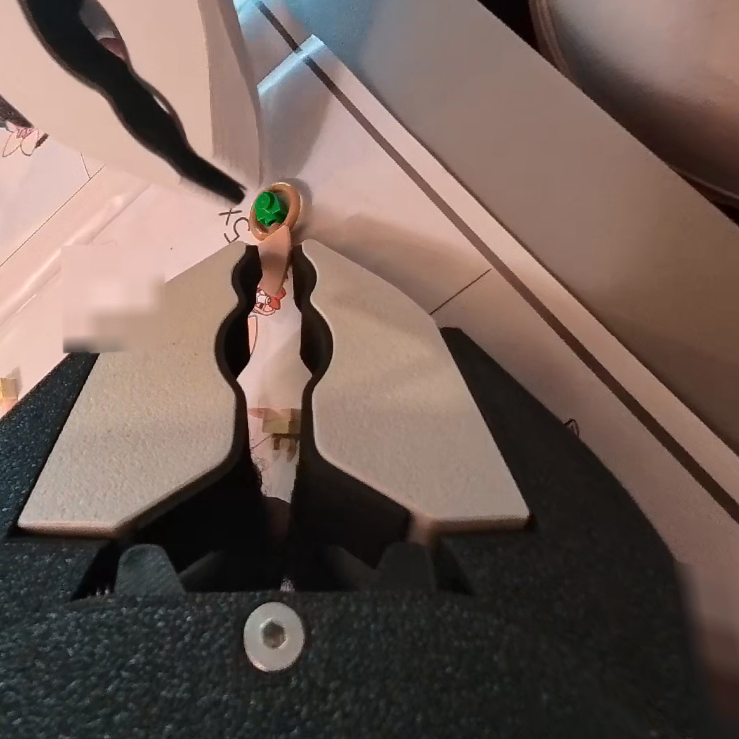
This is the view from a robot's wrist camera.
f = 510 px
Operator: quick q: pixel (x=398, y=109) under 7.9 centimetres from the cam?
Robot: No.
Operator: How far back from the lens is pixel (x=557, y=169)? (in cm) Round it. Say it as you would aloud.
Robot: Thirteen centimetres.
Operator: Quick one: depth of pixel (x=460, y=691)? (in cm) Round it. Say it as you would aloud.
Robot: Five centimetres.
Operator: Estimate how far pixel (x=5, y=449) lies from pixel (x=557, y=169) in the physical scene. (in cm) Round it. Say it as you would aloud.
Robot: Thirteen centimetres.
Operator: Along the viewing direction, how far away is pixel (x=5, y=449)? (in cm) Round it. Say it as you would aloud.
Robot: Seven centimetres.
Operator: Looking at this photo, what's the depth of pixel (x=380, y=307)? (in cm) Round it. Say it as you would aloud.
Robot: Ten centimetres.
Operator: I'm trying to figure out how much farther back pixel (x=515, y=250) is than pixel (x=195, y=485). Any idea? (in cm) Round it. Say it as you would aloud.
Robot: Six centimetres.
